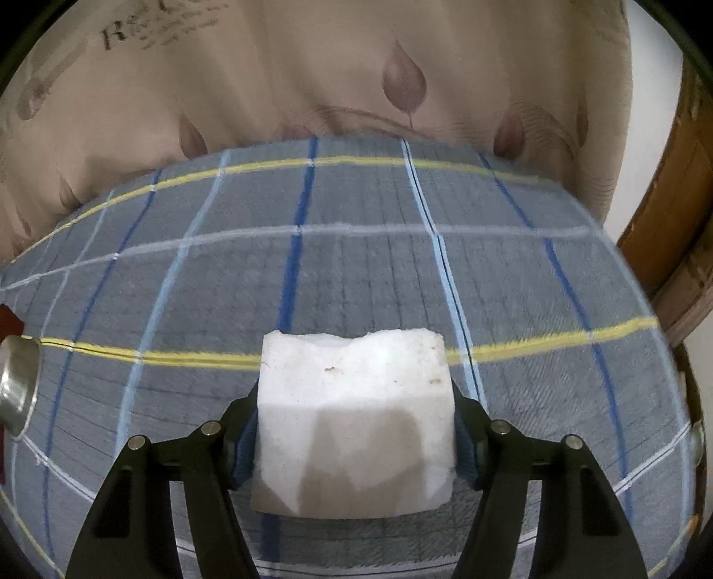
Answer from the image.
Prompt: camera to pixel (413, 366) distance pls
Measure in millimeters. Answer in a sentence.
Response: The z-distance from the camera to pixel (413, 366) is 92mm.

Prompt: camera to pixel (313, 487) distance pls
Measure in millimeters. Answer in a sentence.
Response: The z-distance from the camera to pixel (313, 487) is 72mm.

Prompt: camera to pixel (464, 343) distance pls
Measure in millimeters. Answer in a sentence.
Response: The z-distance from the camera to pixel (464, 343) is 142mm.

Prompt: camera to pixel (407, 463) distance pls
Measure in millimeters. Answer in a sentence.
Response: The z-distance from the camera to pixel (407, 463) is 75mm.

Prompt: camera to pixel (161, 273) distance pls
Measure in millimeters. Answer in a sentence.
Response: The z-distance from the camera to pixel (161, 273) is 182mm.

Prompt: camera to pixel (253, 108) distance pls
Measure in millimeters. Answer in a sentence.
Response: The z-distance from the camera to pixel (253, 108) is 241mm.

